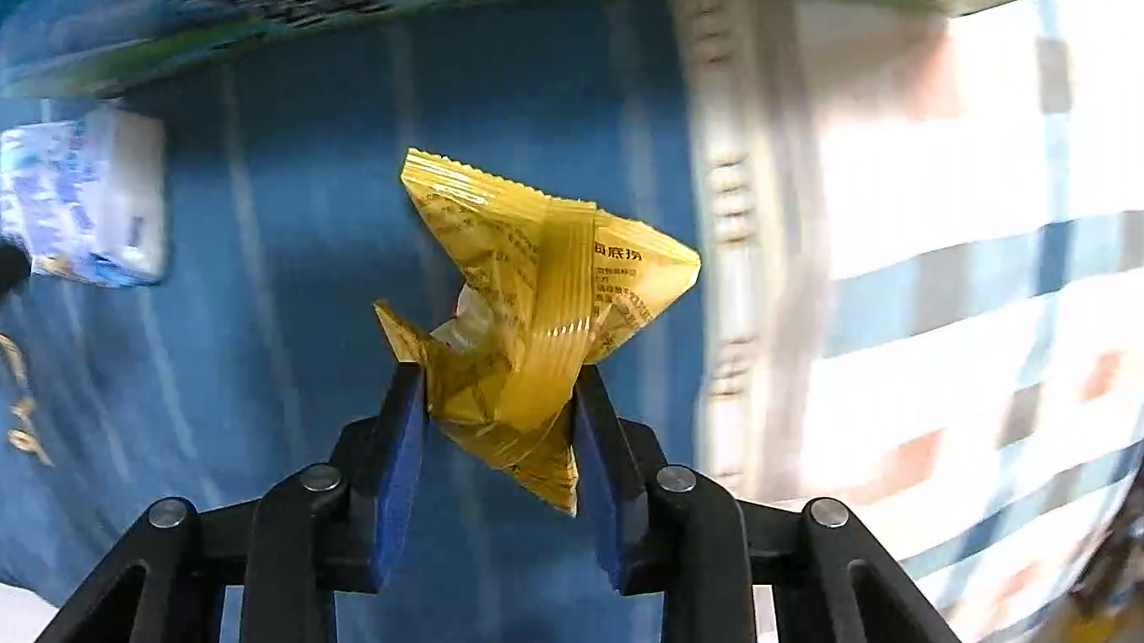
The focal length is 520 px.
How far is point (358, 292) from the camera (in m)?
0.181
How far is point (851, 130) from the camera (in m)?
0.144
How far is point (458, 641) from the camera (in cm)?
20.8
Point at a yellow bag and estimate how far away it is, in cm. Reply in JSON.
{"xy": [563, 279], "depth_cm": 11.0}
